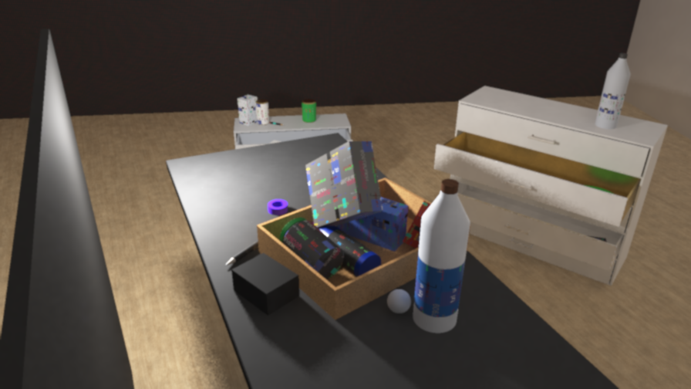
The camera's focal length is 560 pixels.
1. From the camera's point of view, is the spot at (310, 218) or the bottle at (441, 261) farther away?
My answer is the spot at (310, 218).
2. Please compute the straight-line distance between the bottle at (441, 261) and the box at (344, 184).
Roughly 30 centimeters.
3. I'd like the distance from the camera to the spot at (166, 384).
It's about 204 centimeters away.
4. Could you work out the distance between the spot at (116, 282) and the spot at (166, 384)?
Just about 71 centimeters.
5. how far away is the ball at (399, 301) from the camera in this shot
About 112 centimeters from the camera.
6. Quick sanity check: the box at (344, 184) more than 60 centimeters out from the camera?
yes
